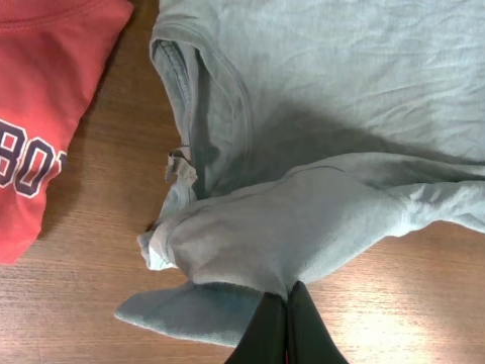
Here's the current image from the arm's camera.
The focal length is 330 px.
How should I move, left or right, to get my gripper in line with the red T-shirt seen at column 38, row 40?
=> Left.
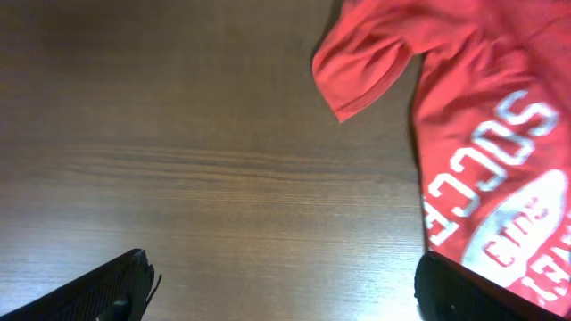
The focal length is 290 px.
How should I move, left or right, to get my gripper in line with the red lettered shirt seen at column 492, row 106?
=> Right.
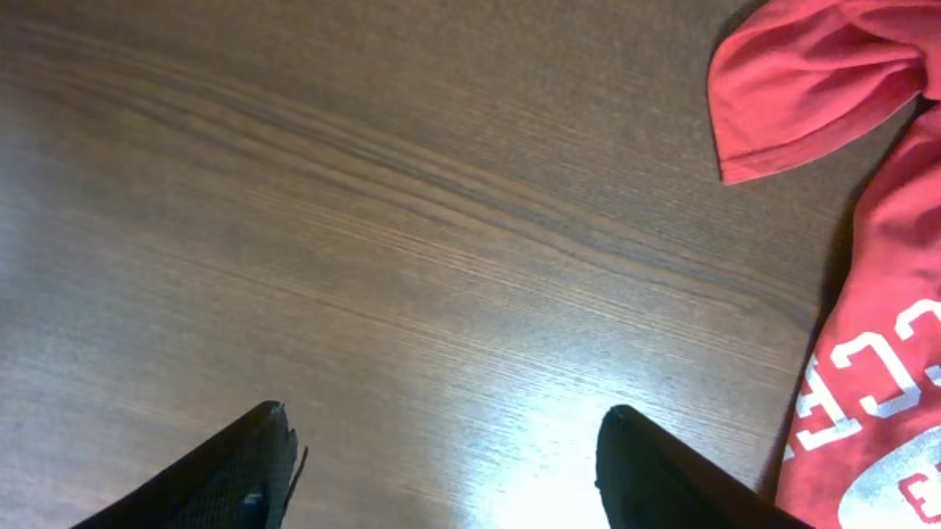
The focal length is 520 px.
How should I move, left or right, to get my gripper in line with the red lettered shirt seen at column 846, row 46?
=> Right.
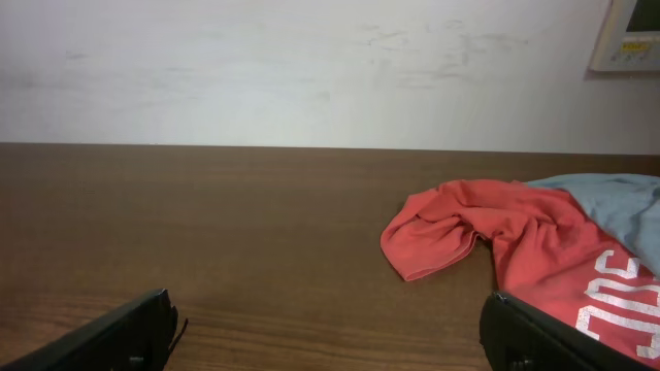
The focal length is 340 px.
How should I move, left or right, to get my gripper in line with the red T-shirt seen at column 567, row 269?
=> Right.
